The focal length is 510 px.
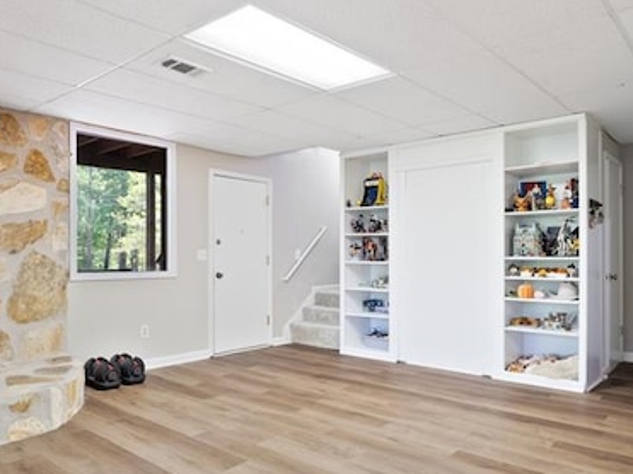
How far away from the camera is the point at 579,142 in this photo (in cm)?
433

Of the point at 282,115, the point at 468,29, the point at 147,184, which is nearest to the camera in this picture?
the point at 468,29

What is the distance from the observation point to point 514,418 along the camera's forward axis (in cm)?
352

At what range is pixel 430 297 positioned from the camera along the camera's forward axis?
17.0ft

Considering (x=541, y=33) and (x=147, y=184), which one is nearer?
(x=541, y=33)

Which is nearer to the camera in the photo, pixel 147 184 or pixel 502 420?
pixel 502 420

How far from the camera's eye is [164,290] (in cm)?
530

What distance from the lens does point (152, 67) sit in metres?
3.22

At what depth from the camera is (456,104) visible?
3989 millimetres

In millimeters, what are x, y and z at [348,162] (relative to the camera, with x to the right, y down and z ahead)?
(385, -858, 5997)

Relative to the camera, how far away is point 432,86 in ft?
11.6

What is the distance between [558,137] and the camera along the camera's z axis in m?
4.80

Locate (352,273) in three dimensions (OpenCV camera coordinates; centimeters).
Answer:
(43, 43, 598)

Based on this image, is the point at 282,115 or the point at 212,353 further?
the point at 212,353

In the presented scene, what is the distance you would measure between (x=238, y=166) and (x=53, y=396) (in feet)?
11.0

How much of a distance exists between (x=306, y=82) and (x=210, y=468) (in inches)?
97.4

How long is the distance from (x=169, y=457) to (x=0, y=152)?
2890mm

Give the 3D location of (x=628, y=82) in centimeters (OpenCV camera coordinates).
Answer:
(211, -104, 344)

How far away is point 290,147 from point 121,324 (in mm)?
2493

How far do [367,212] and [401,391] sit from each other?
241 cm

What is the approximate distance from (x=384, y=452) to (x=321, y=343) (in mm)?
3370

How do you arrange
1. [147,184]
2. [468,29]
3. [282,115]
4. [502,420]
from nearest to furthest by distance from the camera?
[468,29], [502,420], [282,115], [147,184]

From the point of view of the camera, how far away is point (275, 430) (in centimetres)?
333
